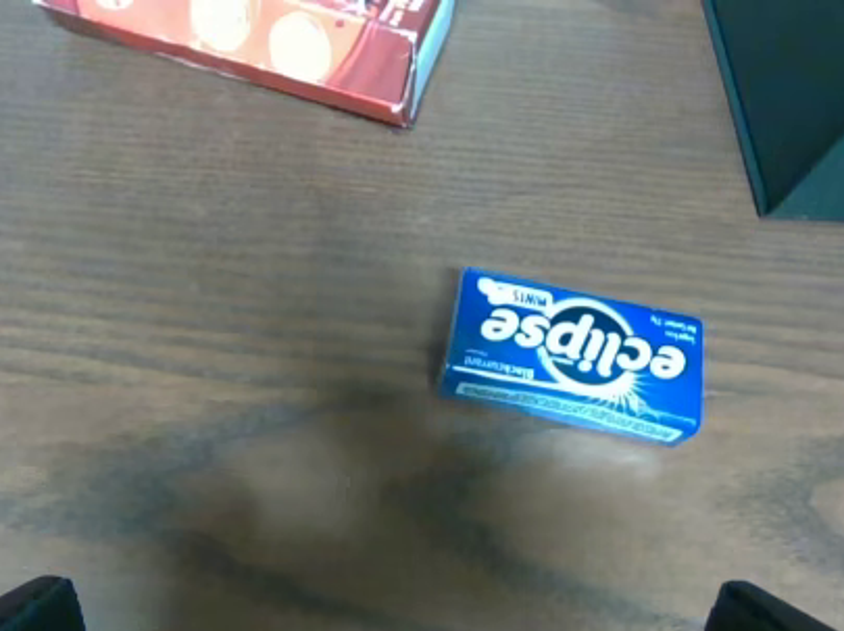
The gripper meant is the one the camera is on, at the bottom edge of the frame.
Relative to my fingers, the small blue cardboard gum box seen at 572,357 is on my right.
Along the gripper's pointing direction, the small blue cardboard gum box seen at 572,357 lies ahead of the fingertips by 11.0 centimetres.
